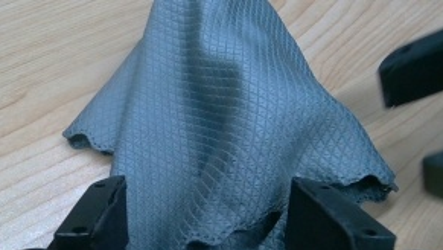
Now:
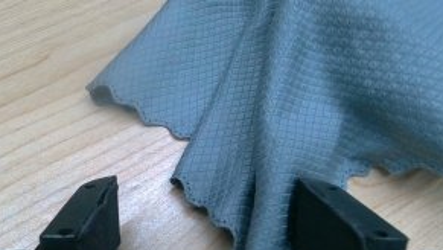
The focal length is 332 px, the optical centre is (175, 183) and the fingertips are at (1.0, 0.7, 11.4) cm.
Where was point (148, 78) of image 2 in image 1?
[123, 124]
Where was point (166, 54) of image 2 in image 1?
[139, 101]
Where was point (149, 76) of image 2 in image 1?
[124, 123]
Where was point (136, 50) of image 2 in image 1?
[111, 94]
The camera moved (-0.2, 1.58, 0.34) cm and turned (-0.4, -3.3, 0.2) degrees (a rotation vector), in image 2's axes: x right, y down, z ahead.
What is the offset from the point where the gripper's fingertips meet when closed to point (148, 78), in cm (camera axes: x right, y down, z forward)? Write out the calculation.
In image 1: (123, 124)
Lens distortion: small
Corrected for the turn = (123, 124) rotated by (0.4, 3.3, -0.2) degrees = (142, 122)
Shift in y = 122 - 78 = 44 px
Pixels from centre = 122 - 183 = -61 px
Depth = (focal length * move down - pixels from centre * move ahead) / shift = (332 * 1.58 - (-61) * 0.34) / 44 = (524.56 - (-20.74)) / 44 = 545.3 / 44 = 12.4 cm
Right of the camera = (x - centre x) * depth / focal length = (148 - 175) * 12.4 / 332 = -1.0 cm
Down from the camera = (y - centre y) * depth / focal length = (78 - 183) * 12.4 / 332 = -3.9 cm
From the fingertips = (right, down, depth) - fingertips = (-1.0, -3.9, 12.4) - (1.0, 0.7, 11.4) = (-2.0, -4.6, 1.0) cm
Would closing now pinch that exact spot? no
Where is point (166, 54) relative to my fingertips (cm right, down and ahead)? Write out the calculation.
In image 1: (139, 101)
Lens distortion: small
Corrected for the turn = (139, 101) rotated by (0.4, 3.3, -0.2) degrees = (158, 99)
Shift in y = 99 - 54 = 45 px
Pixels from centre = 99 - 183 = -84 px
Depth = (focal length * move down - pixels from centre * move ahead) / shift = (332 * 1.58 - (-84) * 0.34) / 45 = (524.56 - (-28.56)) / 45 = 553.12 / 45 = 12.3 cm
Right of the camera = (x - centre x) * depth / focal length = (166 - 175) * 12.3 / 332 = -0.3 cm
Down from the camera = (y - centre y) * depth / focal length = (54 - 183) * 12.3 / 332 = -4.8 cm
From the fingertips = (right, down, depth) - fingertips = (-0.3, -4.8, 12.3) - (1.0, 0.7, 11.4) = (-1.3, -5.5, 0.9) cm
Would closing now pinch that exact spot? no
